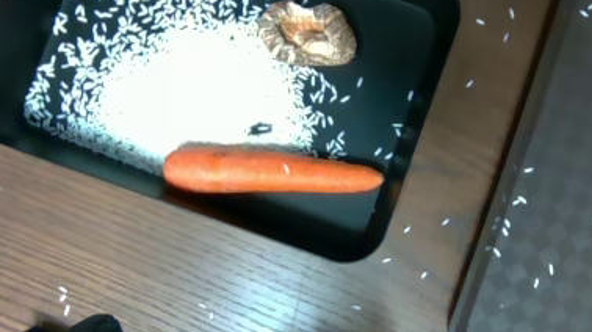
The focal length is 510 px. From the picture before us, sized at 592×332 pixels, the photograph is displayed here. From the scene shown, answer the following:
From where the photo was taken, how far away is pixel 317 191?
0.331m

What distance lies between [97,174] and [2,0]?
0.125m

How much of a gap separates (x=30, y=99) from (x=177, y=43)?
10.8 centimetres

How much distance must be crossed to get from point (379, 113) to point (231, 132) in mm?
101

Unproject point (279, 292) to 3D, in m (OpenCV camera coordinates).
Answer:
(-0.010, 0.085, 0.349)

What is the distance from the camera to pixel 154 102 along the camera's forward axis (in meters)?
0.362

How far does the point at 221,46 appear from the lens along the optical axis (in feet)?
1.167

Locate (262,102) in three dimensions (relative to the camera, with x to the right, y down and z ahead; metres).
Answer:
(-0.021, -0.043, 0.351)

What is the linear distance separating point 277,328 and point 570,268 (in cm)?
20.2

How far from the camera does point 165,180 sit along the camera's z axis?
1.180 ft

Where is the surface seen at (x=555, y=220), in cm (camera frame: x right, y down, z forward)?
(17.5, 3.7, 32.3)

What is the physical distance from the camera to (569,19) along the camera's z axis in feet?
1.060

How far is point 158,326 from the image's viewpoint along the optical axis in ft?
1.181

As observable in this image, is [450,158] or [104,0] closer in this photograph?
[450,158]

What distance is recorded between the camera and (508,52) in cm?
33.0

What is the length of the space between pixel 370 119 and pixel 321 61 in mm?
51

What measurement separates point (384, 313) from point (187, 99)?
197 millimetres

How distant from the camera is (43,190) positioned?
0.372 meters

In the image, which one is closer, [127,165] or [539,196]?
[539,196]

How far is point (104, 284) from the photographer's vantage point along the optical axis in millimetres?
366
